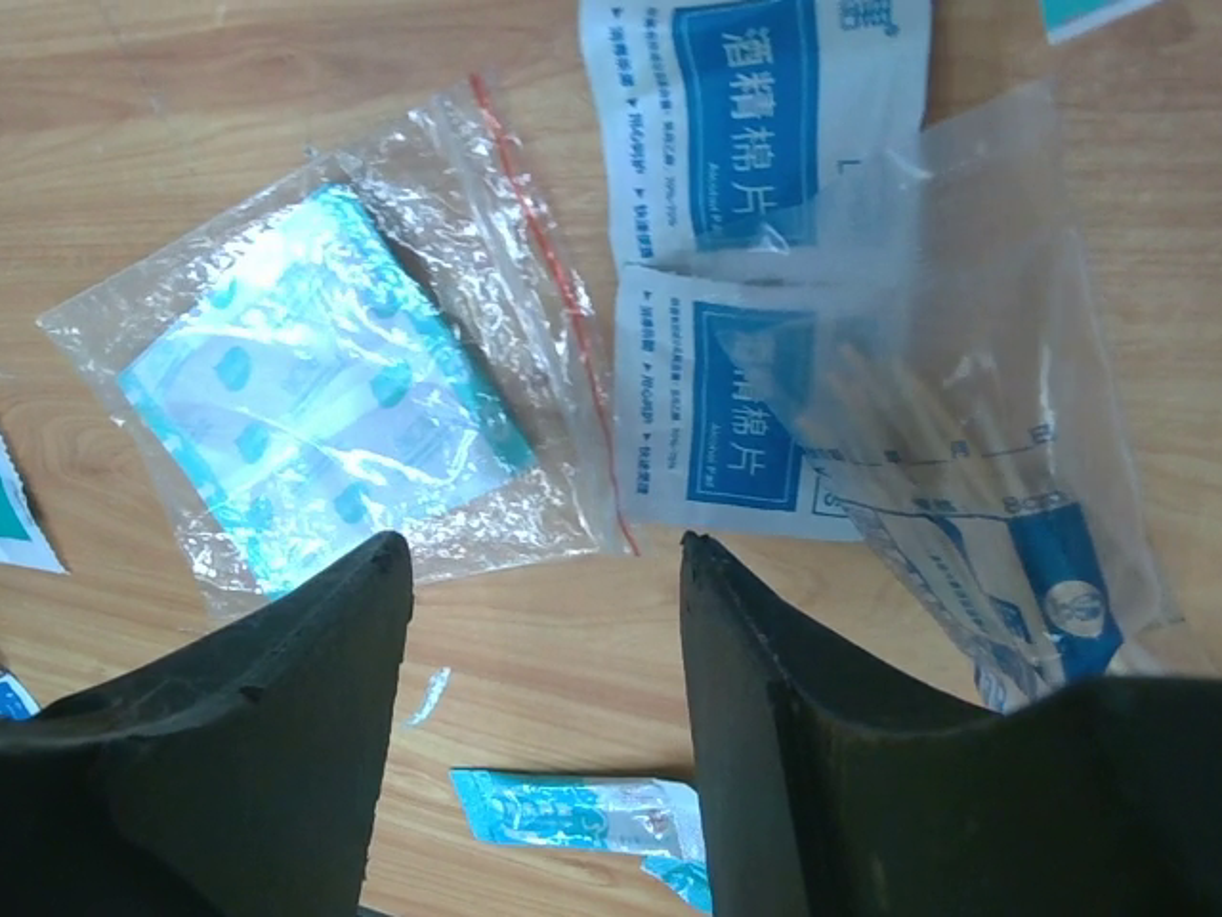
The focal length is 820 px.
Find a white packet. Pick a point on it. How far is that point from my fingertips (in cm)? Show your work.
Where the fingertips would meet: pixel (535, 553), depth: about 14.9 cm
White packet: pixel (753, 94), depth: about 12.0 cm
Ahead = object depth - fingertip depth = 12.0 - 14.9 = -2.9 cm
Right of the fingertips: about 3.3 cm
Down from the fingertips: about -7.1 cm
Total distance = sqrt(ahead^2 + right^2 + down^2) = sqrt((-2.9)^2 + 3.3^2 + (-7.1)^2) = 8.3 cm
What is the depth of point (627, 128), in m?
0.130
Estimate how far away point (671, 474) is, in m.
0.157
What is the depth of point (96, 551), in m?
0.240
